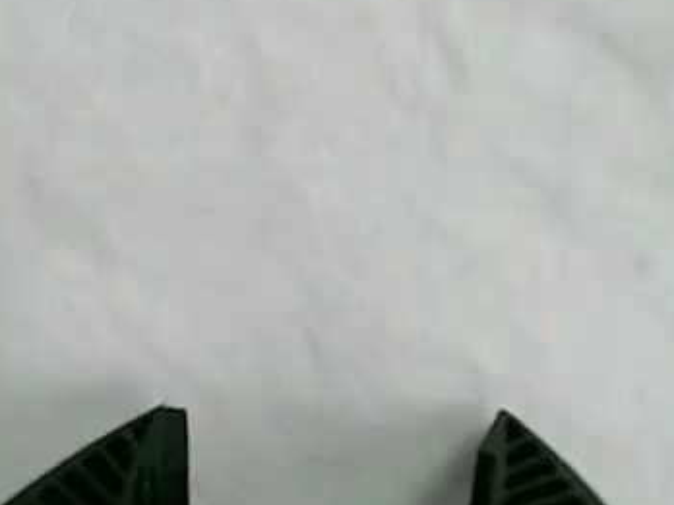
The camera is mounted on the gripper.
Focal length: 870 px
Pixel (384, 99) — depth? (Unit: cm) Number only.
14.7

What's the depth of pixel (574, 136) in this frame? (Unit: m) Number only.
0.145

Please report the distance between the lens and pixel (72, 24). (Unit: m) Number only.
0.151

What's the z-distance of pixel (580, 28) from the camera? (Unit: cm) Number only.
14.7

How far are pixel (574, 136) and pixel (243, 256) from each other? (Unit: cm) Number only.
5.5

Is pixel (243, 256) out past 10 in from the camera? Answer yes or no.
no

